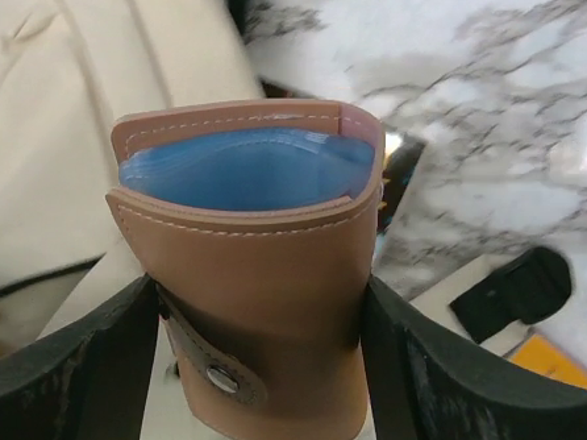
Compare the point at (571,268) with the point at (292,106): which one is closer to the camera? Answer: the point at (292,106)
how far is it the point at (292,106) to the point at (334,273)
Use mm. Answer: 50 millimetres
Distance from camera: which is greater, the point at (296,45) or the point at (199,190)? Answer: the point at (296,45)
When you look at this picture and think about how far things are from the camera, which would you say is nearer, the point at (334,273) or the point at (450,175)? Answer: the point at (334,273)
How far away from the viewer does the point at (463,77) sit? Use mm. Answer: 269 millimetres
Could you work out the distance between the point at (463,77) and the point at (199,190)? Use mm. Answer: 186 millimetres
Work out how far the point at (296,45) is from the point at (450,175). Use mm. Answer: 115 millimetres
